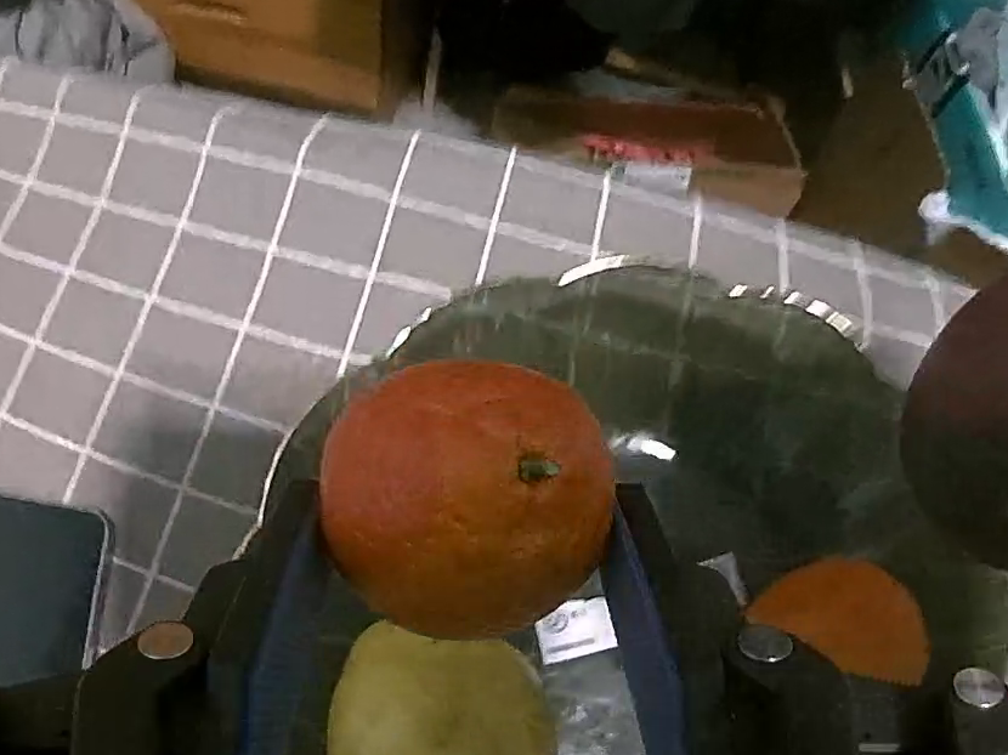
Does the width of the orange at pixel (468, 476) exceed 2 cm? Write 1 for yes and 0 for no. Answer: 1
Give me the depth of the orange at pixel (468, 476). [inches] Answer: Its depth is about 3.7 in.
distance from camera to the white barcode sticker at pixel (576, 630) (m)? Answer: The depth is 0.228 m.
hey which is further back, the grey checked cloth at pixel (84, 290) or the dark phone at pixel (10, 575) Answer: The grey checked cloth is further away.
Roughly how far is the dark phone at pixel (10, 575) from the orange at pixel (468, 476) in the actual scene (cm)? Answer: Straight line: 20.2 cm.
